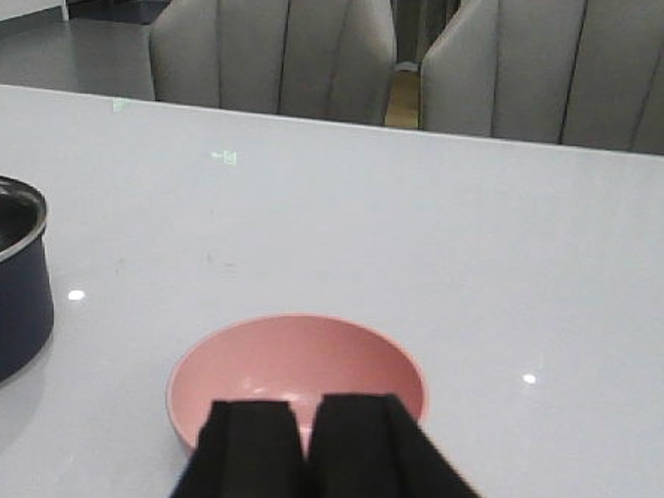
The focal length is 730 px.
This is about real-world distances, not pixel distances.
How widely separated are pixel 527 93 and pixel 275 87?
18.75 inches

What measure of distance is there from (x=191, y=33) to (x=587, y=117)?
0.72m

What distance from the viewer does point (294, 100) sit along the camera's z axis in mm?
1436

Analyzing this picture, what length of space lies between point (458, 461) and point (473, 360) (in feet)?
0.34

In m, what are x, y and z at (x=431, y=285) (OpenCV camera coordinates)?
(0.080, 0.029, 0.593)

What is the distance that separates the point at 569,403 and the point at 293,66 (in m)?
1.08

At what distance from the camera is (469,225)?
0.69m

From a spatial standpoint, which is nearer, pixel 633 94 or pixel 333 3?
pixel 633 94

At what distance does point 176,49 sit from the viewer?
1373 millimetres

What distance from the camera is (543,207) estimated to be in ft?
2.40

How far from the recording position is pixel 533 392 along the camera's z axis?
1.568ft

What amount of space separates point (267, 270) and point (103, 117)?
45.9 centimetres

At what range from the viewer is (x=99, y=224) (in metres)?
0.67

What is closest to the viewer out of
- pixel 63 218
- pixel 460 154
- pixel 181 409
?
pixel 181 409

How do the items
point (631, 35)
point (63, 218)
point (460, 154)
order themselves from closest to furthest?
1. point (63, 218)
2. point (460, 154)
3. point (631, 35)

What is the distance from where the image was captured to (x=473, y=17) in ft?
4.07

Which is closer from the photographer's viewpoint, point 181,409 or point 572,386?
point 181,409

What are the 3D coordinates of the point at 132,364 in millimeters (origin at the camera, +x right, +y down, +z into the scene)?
(-134, 78, 486)

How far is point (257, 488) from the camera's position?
93 mm

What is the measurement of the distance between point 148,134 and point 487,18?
25.54 inches

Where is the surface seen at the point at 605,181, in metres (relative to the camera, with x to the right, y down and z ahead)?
(0.285, -0.071, 0.793)

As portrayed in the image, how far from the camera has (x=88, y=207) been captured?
703mm

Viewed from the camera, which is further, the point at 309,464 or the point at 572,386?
the point at 572,386
